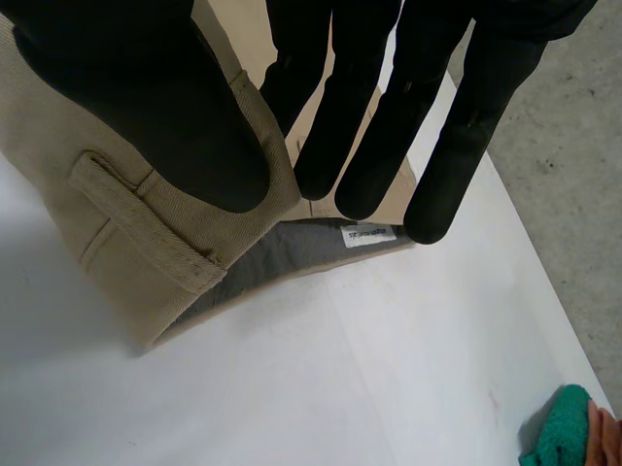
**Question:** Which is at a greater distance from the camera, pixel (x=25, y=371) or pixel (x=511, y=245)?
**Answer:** pixel (x=511, y=245)

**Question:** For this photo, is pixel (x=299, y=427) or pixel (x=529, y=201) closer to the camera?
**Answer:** pixel (x=299, y=427)

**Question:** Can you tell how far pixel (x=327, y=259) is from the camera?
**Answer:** 26.4 cm

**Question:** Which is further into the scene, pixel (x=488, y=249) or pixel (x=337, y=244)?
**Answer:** pixel (x=488, y=249)

